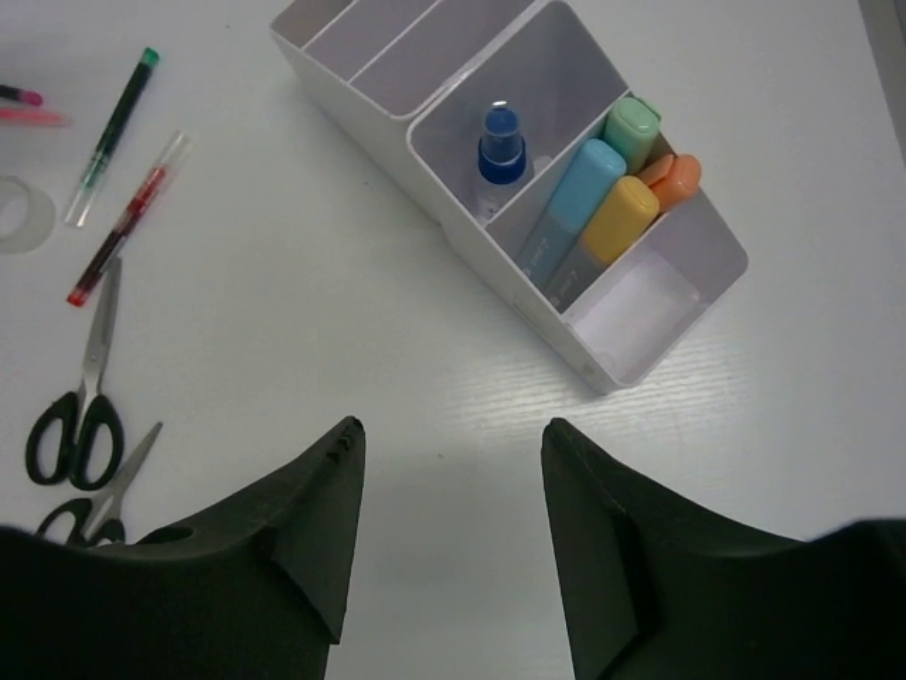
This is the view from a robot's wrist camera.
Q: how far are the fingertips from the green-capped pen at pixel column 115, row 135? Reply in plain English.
I'd put it at 386 millimeters.
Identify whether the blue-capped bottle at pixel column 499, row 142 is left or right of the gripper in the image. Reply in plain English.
My answer: right.
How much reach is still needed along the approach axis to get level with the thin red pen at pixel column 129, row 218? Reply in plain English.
238 millimeters in the pointing direction.
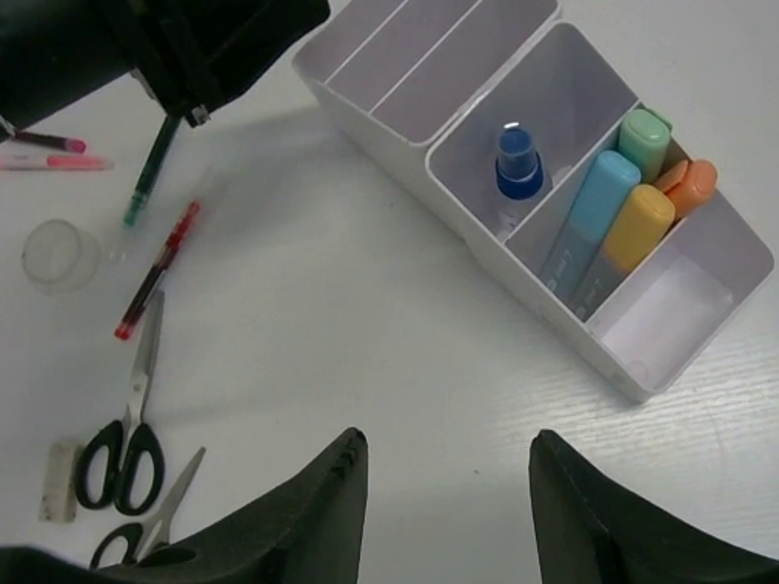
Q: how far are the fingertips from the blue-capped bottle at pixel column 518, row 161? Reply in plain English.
I'd put it at 163 millimeters.
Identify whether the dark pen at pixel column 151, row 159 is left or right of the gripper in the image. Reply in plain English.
My answer: left.
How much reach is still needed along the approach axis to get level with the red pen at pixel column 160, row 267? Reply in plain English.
252 millimeters in the pointing direction.
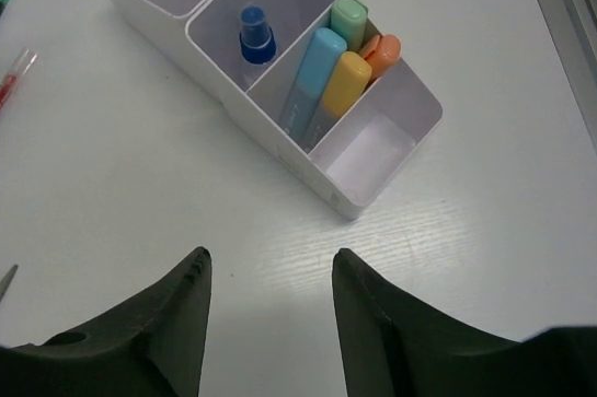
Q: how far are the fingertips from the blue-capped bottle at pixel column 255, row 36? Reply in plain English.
I'd put it at 162 millimeters.
